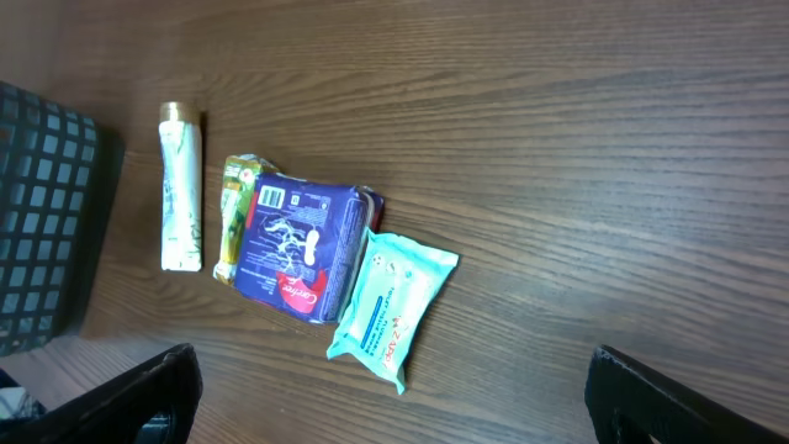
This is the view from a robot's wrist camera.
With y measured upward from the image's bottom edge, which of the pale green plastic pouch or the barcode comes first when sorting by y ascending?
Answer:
the pale green plastic pouch
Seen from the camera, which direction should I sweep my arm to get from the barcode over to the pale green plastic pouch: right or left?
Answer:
right
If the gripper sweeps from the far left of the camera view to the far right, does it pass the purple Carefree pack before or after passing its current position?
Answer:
before
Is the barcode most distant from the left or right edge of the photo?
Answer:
right
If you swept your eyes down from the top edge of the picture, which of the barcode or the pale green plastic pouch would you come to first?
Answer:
the barcode
